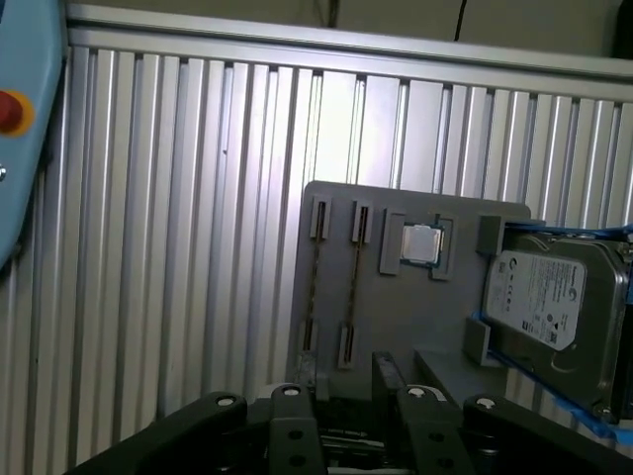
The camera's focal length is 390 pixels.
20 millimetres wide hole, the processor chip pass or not no
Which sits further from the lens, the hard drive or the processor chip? the processor chip
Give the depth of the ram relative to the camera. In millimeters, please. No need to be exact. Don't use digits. three hundred forty-nine millimetres
